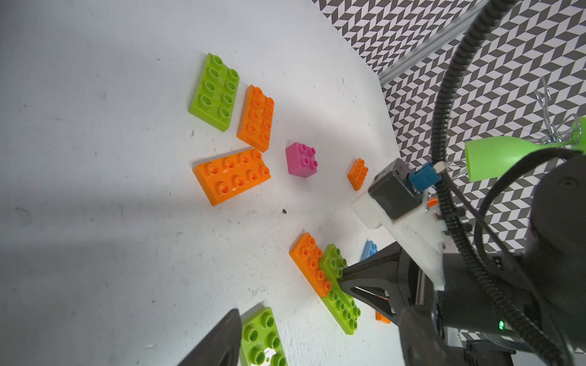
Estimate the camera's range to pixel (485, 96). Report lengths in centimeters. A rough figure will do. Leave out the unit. 60
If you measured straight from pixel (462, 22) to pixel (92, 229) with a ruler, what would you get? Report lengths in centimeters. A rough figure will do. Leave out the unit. 90
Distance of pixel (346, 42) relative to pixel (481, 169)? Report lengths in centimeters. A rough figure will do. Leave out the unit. 43
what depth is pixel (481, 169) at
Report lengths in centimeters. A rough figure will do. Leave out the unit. 42
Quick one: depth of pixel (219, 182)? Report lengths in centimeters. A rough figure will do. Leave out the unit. 17
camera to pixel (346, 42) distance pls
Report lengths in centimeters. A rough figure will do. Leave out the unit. 54
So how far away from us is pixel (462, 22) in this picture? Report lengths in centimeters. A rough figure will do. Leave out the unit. 61
